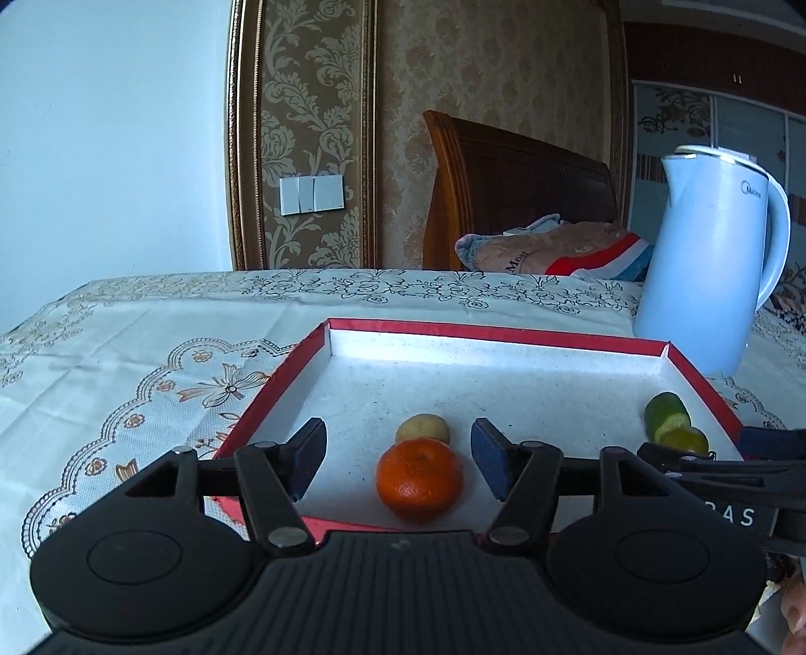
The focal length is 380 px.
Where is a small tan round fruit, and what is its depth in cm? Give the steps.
Position in the image: (422, 428)
Endpoints: (398, 428), (449, 428)
Apparent span = 449 - 398 = 51 px
True span ~ 2.9 cm
Distance = focal length * true span / apparent span = 380 * 2.9 / 51 = 21.6 cm
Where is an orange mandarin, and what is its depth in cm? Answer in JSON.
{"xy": [419, 477], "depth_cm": 16.7}
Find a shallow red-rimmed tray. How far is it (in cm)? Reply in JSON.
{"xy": [494, 335], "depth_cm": 30.7}
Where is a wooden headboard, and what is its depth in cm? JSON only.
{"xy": [504, 186], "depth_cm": 127.6}
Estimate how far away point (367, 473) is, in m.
0.21
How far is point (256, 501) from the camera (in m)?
0.07
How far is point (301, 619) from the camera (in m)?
0.04
